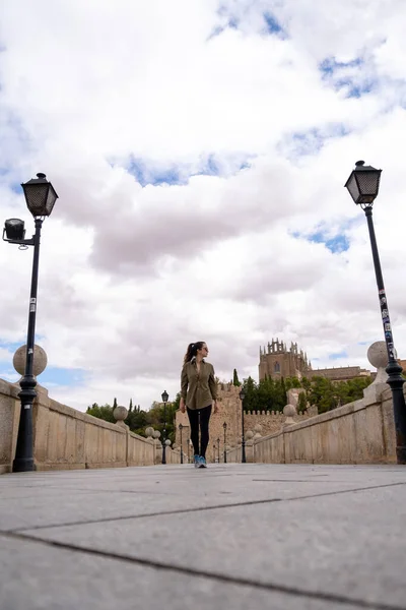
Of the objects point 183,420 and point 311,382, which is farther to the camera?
point 311,382

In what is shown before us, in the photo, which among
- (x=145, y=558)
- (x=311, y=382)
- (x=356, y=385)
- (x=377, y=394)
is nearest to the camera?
(x=145, y=558)

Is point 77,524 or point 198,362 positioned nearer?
point 77,524

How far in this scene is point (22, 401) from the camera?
6.87 m

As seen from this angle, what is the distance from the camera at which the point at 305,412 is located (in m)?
67.4

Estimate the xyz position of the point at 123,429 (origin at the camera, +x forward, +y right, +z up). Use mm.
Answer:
(14781, -2366, -3692)

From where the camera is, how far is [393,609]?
0.58 meters

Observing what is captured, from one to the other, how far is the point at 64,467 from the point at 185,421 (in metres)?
57.7

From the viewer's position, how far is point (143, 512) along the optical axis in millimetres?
1464

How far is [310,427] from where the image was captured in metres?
11.7

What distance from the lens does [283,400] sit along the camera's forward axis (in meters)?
76.6

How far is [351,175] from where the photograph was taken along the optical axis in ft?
25.1

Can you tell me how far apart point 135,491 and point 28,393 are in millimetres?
4929

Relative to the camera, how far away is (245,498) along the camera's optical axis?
188cm

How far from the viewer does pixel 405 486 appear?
2.48 metres

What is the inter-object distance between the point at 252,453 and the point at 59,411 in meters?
21.2

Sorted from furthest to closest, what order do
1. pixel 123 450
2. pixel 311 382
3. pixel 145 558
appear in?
pixel 311 382
pixel 123 450
pixel 145 558

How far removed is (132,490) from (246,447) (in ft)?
91.6

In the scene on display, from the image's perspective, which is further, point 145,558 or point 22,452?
point 22,452

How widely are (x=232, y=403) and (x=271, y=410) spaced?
8.83 m

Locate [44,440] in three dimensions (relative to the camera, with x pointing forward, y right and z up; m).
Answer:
(7.75, -2.47, -2.11)

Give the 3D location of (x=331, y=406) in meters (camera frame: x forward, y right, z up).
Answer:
(64.38, 16.61, -13.06)

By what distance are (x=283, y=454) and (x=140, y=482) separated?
12219mm
